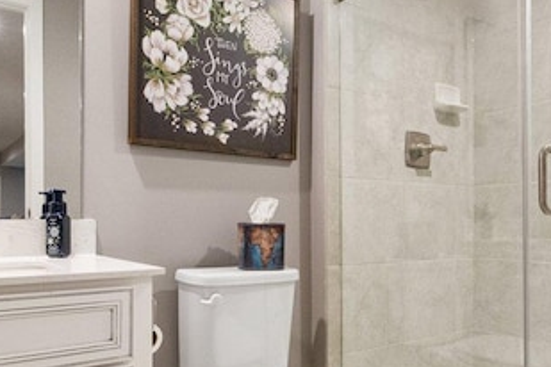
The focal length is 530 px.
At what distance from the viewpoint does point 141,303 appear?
116 cm

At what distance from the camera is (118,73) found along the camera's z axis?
1721 mm

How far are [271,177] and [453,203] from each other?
0.78 m

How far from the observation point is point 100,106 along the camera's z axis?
169cm

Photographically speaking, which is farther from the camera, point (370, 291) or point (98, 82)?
point (370, 291)

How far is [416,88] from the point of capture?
2162 mm

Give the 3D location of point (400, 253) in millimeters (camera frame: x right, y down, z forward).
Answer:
(516, 292, 2107)

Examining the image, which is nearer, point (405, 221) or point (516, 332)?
point (516, 332)

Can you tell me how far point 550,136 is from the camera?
1698 millimetres

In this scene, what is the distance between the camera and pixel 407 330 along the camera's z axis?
2.10 meters

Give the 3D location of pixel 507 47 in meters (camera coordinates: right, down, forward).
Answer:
(0.86, -0.50, 1.93)

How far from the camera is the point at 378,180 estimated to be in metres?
2.09

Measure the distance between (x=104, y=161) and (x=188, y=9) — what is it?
577mm

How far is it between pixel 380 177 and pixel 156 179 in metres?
0.87

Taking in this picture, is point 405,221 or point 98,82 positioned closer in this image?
point 98,82

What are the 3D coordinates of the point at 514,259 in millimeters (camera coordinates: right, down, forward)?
(897, 285, 1887)

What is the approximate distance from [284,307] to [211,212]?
0.43m

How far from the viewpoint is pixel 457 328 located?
2121mm

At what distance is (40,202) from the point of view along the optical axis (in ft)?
5.17

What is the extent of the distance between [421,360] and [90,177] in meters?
1.47

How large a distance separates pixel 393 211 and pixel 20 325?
146 cm
